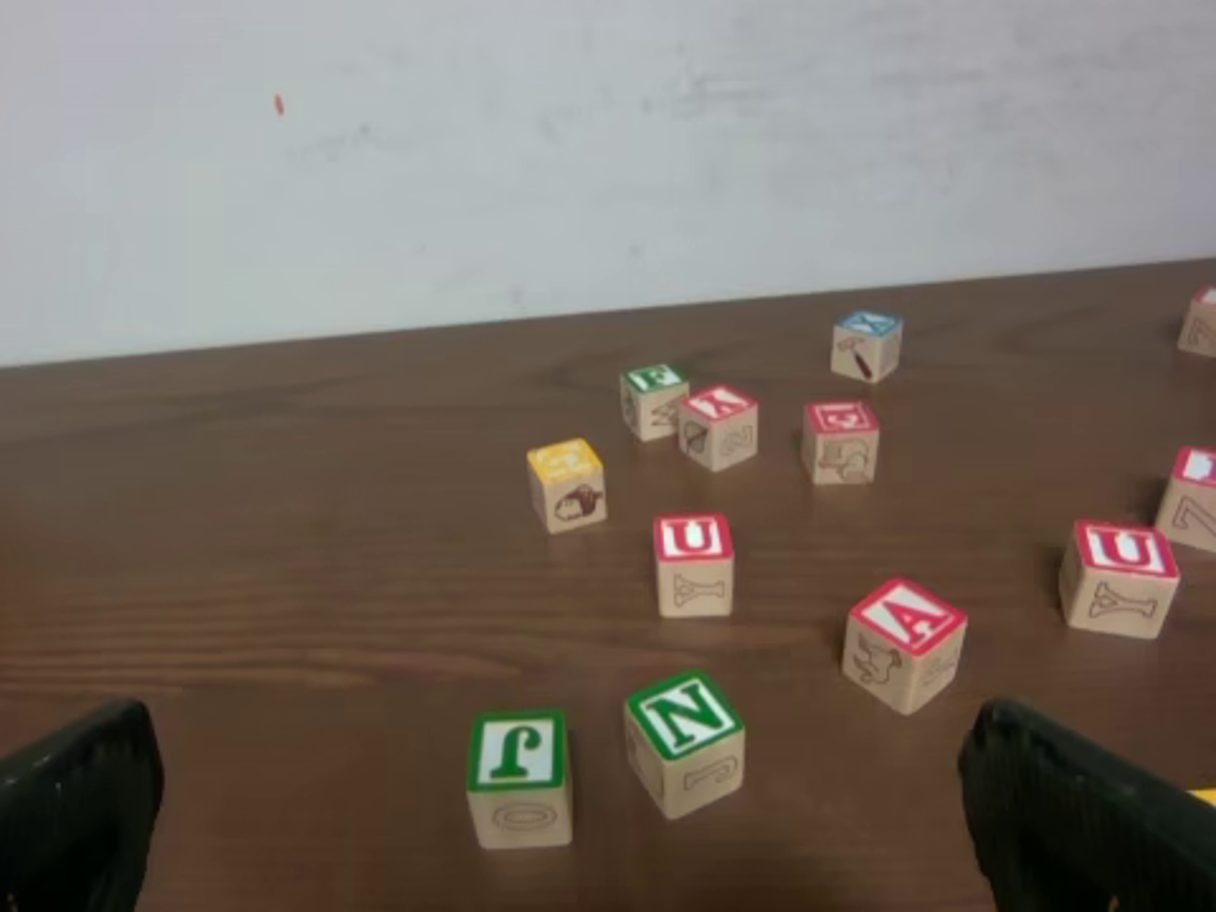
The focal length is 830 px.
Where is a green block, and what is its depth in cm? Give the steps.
Position in the image: (680, 708)
Opposite edges: (643, 733), (723, 694)
Apparent size = sqrt((723 - 643)^2 + (733 - 694)^2) = 89 px
Actual size ≈ 2.9 cm
Distance = focal length * actual size / apparent size = 830 * 2.9 / 89 = 27.0 cm
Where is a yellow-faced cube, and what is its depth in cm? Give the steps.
Position in the image: (566, 469)
Opposite edges: (558, 443), (576, 527)
Apparent size = sqrt((576 - 558)^2 + (527 - 443)^2) = 86 px
Actual size ≈ 4.1 cm
Distance = focal length * actual size / apparent size = 830 * 4.1 / 86 = 39.6 cm
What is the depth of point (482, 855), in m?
0.262
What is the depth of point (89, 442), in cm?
53.0
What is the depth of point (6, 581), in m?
0.411
